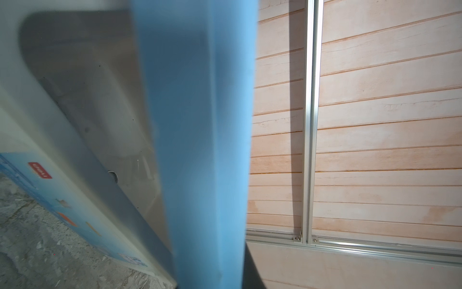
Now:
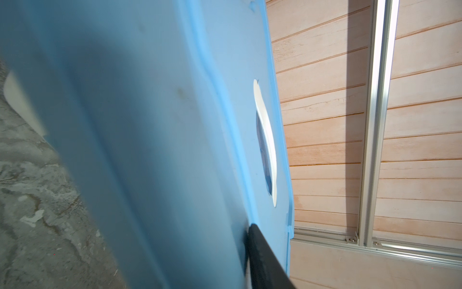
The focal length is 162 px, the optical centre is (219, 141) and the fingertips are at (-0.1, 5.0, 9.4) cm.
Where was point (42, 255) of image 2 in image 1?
out of view
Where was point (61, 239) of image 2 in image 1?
out of view
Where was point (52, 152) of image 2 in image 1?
out of view
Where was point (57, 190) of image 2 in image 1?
out of view
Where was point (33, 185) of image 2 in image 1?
out of view
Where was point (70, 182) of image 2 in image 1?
[9, 195]
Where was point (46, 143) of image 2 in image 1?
out of view
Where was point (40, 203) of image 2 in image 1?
out of view
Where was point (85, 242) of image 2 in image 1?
[23, 254]
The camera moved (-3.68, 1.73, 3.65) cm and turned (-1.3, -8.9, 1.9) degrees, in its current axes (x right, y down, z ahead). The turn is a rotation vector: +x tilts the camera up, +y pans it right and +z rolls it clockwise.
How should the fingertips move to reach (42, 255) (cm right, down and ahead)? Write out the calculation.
Match in image 1: out of view, so can't triangulate
Estimated depth ≈ 14.6 cm
Right of the camera ≈ -16.1 cm
Down from the camera ≈ 9.7 cm
From the fingertips = (right, down, depth) − fingertips = (-16.1, 9.7, 14.6) − (-0.1, 5.0, 9.4) = (-16.0, 4.7, 5.2) cm
Would the fingertips close on that exact spot? no
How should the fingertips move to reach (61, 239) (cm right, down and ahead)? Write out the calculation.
Match in image 1: out of view, so can't triangulate
Estimated depth ≈ 15.8 cm
Right of the camera ≈ -15.5 cm
Down from the camera ≈ 9.0 cm
From the fingertips = (right, down, depth) − fingertips = (-15.5, 9.0, 15.8) − (-0.1, 5.0, 9.4) = (-15.4, 4.0, 6.4) cm
Would the fingertips close on that exact spot? no
